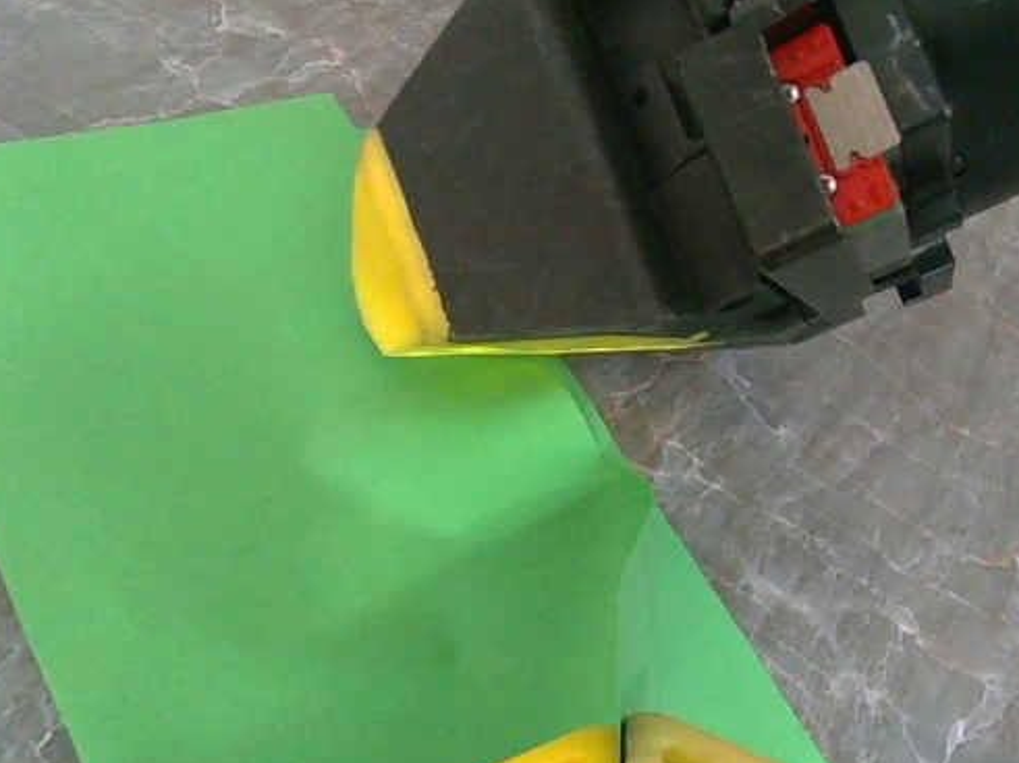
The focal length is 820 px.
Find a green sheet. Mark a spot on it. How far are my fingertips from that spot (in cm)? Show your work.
Where the fingertips would meet: pixel (637, 762), depth ≈ 9.4 cm
Green sheet: pixel (320, 577), depth ≈ 13.3 cm
Ahead = object depth − fingertip depth = 13.3 − 9.4 = 3.9 cm
Right of the fingertips ≈ -5.1 cm
Down from the fingertips ≈ -1.5 cm
Total distance = √(ahead² + right² + down²) = √(3.9² + (-5.1)² + (-1.5)²) = 6.6 cm
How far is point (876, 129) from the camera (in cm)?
8.0
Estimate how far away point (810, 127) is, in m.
0.082
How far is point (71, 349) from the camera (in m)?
0.140
